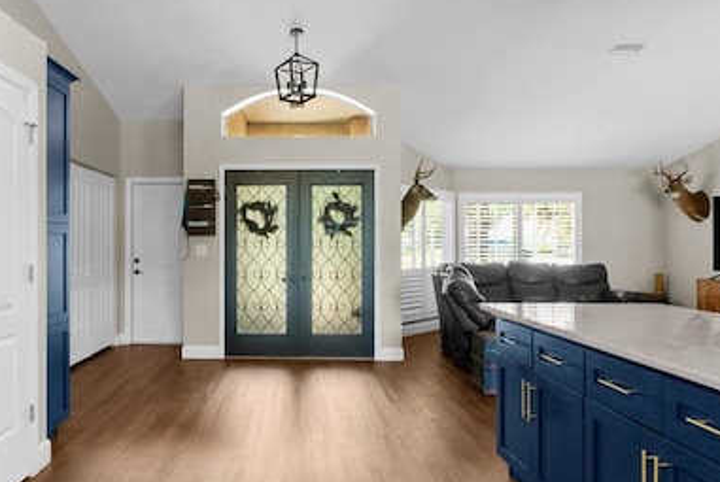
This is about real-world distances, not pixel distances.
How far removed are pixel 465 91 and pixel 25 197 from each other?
482 centimetres

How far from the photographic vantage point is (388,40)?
5.19 metres

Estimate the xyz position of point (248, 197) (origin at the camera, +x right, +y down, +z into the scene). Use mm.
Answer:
(-1242, -473, 5773)

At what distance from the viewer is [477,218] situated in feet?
28.0

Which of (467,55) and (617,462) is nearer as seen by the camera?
(617,462)

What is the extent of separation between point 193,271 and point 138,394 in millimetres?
1725

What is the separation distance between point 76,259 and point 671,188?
25.2 ft

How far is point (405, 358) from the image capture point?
19.7 feet

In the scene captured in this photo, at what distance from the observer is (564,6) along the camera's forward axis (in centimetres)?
486

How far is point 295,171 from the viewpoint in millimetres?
5806

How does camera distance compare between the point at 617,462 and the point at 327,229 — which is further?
the point at 327,229

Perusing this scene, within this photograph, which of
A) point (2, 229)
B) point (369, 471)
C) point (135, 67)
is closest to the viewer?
point (2, 229)

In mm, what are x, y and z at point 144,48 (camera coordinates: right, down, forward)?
(-2143, -1908, 5097)

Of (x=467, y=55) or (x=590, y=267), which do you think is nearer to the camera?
(x=467, y=55)

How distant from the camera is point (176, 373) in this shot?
494cm

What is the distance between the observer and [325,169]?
5834 mm

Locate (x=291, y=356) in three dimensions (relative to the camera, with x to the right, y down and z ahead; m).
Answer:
(-0.77, 1.27, 5.79)

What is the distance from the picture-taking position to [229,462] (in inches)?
117

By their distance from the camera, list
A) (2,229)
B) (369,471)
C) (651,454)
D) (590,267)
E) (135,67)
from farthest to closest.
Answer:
1. (590,267)
2. (135,67)
3. (369,471)
4. (2,229)
5. (651,454)

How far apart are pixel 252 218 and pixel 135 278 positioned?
1.84 m

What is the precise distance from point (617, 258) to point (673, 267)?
734 millimetres

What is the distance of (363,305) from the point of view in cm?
586

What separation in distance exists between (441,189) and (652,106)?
271cm
